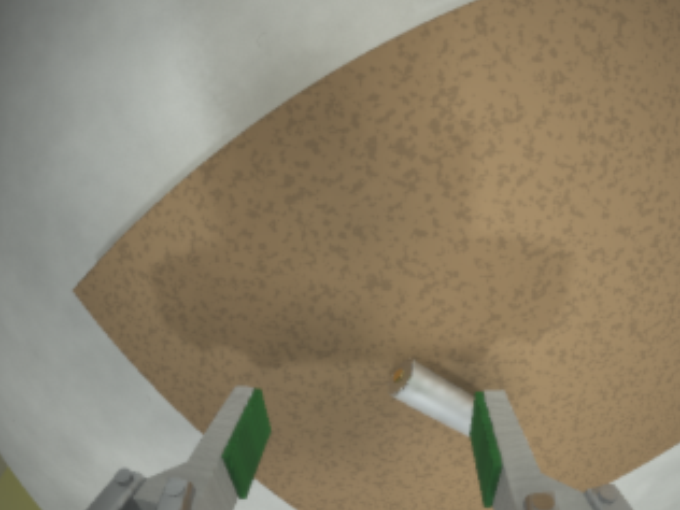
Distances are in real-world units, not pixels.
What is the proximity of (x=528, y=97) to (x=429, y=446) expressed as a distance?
5.38 inches

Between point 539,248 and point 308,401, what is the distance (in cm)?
9.9

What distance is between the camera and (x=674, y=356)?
0.12m

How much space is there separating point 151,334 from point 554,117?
6.11 inches

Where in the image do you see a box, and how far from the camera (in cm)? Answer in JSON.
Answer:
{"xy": [457, 252], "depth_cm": 11.5}

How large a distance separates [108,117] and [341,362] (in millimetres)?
131

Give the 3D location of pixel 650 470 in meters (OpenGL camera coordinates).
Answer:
(0.217, -0.152, -0.183)

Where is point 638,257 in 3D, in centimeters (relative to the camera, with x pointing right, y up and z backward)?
(10.2, 0.2, -10.8)

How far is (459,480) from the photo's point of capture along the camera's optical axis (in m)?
0.15

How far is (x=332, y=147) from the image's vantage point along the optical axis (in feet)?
0.35

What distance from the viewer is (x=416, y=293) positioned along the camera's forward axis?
0.12 metres

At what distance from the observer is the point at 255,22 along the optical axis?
11.6 centimetres

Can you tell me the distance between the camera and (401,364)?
130 mm

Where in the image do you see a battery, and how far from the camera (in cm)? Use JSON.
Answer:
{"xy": [431, 394], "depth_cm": 11.9}

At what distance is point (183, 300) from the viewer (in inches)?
5.10

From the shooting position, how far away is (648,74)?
8.5 centimetres
